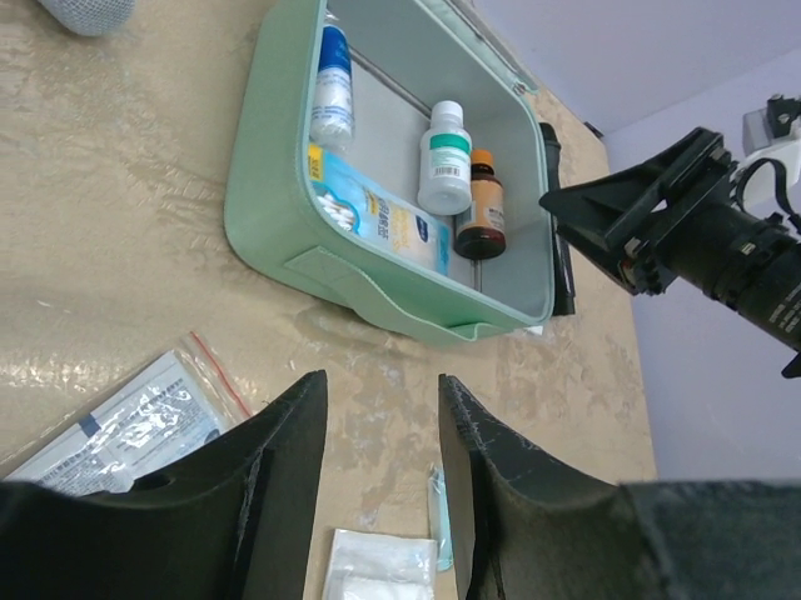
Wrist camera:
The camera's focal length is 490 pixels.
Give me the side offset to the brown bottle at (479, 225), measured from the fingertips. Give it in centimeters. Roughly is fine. right: 7 cm
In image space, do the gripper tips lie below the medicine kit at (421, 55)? yes
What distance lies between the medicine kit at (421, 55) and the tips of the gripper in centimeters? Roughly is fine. 34 cm
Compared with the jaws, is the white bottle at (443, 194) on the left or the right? right
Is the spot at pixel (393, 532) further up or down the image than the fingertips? down
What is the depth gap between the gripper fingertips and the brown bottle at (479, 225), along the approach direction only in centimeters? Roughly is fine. 25 cm
